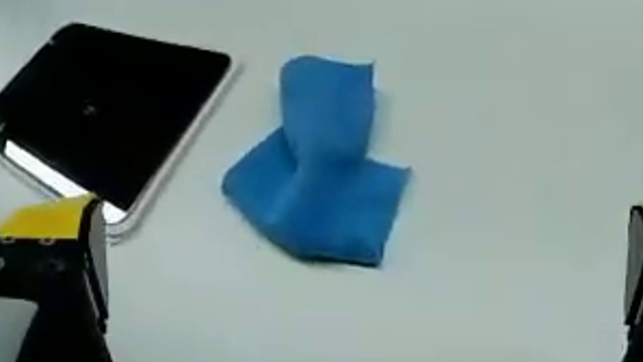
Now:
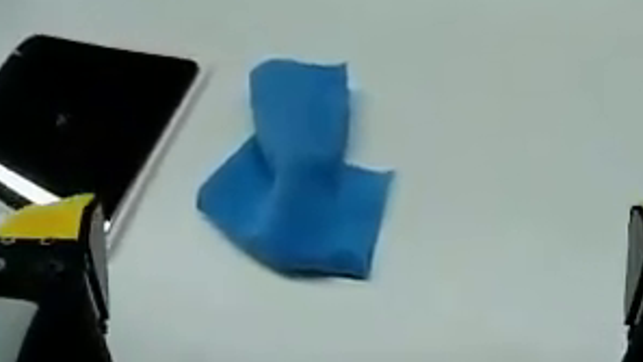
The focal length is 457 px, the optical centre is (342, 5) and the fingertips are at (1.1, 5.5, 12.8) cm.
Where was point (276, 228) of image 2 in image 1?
[295, 215]
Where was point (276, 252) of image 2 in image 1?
[293, 238]
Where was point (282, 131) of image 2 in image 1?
[308, 124]
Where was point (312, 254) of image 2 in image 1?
[328, 242]
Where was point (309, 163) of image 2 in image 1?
[332, 156]
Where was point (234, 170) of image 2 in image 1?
[260, 158]
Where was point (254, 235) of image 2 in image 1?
[274, 221]
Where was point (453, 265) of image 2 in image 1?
[462, 261]
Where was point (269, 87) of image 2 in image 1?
[298, 82]
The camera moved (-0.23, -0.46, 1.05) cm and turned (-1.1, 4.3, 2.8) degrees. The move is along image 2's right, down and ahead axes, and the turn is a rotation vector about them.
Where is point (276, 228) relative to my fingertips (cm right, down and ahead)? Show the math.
Same point in image 1: (295, 215)
Lens distortion: too large to triangulate
Estimated depth: about 19.4 cm
Right of the camera: about -3.1 cm
Down from the camera: about 10.4 cm
Offset = (right, down, depth) - fingertips = (-3.1, 10.4, 19.4) - (1.1, 5.5, 12.8) = (-4.2, 4.9, 6.6) cm
Would the fingertips close on that exact spot? no
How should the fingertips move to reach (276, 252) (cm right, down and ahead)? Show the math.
Same point in image 1: (293, 238)
Lens distortion: too large to triangulate
Estimated depth: about 18.9 cm
Right of the camera: about -3.1 cm
Down from the camera: about 11.5 cm
Offset = (right, down, depth) - fingertips = (-3.1, 11.5, 18.9) - (1.1, 5.5, 12.8) = (-4.2, 6.0, 6.1) cm
Would the fingertips close on that exact spot? no
